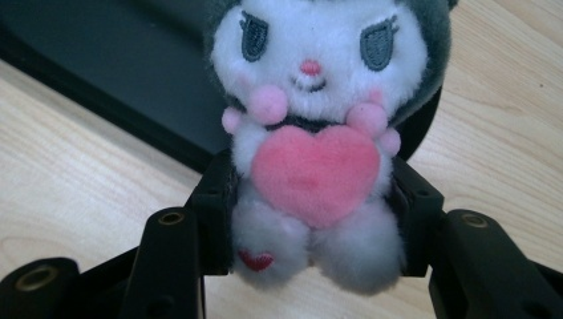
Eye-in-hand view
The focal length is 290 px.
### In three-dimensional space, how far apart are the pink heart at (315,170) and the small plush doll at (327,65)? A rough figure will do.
I'd say 2 centimetres.

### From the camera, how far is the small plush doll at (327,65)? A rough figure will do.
I'd estimate 6 centimetres.

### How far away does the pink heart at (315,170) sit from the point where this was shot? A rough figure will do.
Looks like 6 centimetres.

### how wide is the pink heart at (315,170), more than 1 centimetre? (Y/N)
Y

